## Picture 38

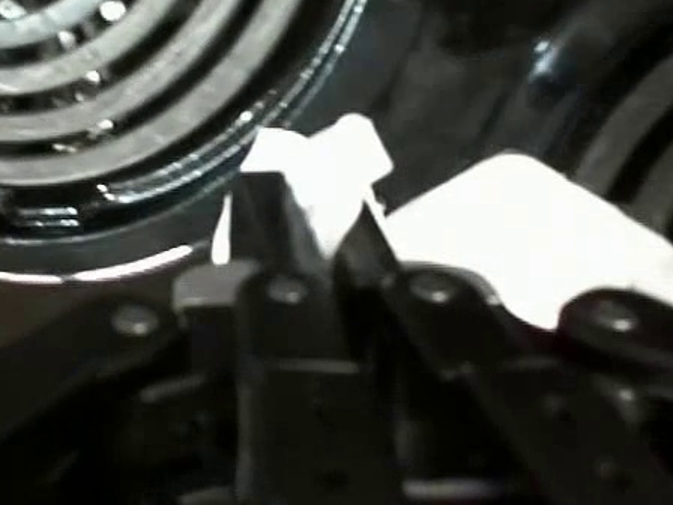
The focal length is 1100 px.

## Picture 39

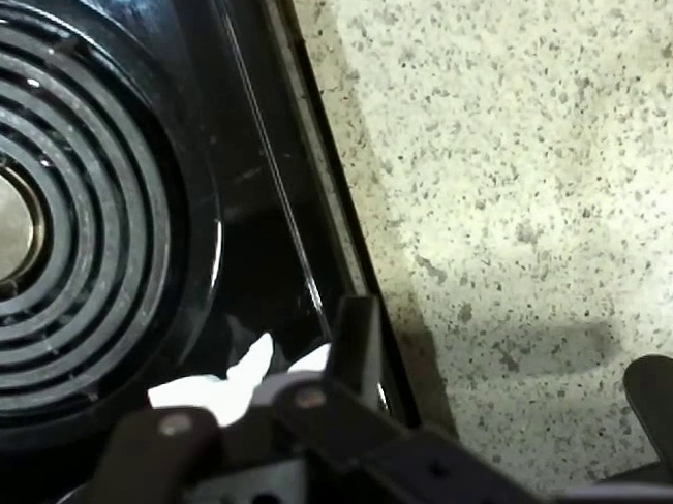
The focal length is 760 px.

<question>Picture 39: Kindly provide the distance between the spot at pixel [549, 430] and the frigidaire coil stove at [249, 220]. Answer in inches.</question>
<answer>8.5 inches</answer>
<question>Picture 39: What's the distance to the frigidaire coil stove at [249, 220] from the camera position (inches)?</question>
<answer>15.0 inches</answer>
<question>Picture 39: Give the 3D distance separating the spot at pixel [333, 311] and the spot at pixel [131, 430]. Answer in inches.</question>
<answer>10.5 inches</answer>
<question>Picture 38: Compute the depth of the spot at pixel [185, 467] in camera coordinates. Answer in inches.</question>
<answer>5.0 inches</answer>
